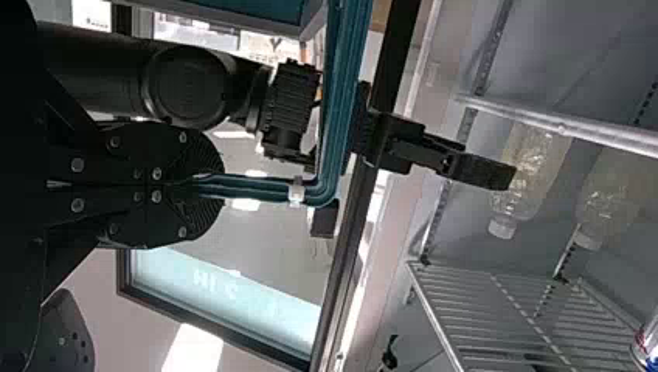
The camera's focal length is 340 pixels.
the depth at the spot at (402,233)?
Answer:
22.8 inches
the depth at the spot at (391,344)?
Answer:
26.2 inches
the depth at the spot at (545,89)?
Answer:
20.5 inches
